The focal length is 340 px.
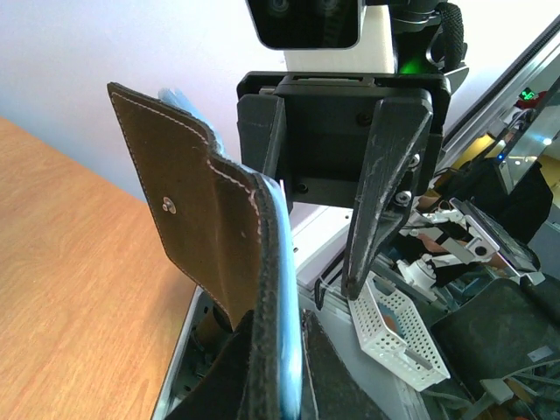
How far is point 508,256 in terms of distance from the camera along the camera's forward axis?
22.60 inches

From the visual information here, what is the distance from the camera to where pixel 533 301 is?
173.1 centimetres

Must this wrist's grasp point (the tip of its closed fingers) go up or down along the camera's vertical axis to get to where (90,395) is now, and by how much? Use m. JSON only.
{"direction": "down", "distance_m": 0.174}

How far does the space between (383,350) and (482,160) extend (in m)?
0.45

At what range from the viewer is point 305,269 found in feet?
2.75

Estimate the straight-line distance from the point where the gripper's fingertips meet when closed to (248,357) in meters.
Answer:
0.03

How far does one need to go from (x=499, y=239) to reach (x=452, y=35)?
475mm

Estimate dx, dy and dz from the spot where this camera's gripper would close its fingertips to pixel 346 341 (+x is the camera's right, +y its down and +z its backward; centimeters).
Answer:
(15.7, 26.9, -67.5)

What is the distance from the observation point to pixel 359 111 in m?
0.15

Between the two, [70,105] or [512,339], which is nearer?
[70,105]

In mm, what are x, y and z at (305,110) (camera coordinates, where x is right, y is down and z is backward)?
(13, -45, -159)

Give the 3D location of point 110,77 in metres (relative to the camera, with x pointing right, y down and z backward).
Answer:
(-0.315, -0.246, -0.643)

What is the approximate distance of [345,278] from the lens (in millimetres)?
116

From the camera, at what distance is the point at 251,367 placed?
0.06m

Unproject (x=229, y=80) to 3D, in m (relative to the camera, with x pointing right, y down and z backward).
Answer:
(-0.090, -0.241, -0.650)

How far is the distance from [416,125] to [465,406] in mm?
1988

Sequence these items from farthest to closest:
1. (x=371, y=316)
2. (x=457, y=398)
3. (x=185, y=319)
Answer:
(x=457, y=398) > (x=371, y=316) > (x=185, y=319)

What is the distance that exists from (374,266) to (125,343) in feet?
3.29

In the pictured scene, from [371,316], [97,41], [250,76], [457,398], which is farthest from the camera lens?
[457,398]

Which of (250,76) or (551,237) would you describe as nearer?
(250,76)

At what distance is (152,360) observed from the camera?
45.3 cm

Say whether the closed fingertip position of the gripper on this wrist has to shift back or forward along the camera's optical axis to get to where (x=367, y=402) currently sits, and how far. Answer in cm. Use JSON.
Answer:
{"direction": "back", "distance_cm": 4.3}

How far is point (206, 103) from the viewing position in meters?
0.67

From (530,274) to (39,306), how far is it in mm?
756

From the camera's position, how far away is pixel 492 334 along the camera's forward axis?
177.0 centimetres

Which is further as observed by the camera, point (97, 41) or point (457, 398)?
point (457, 398)

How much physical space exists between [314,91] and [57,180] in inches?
23.77
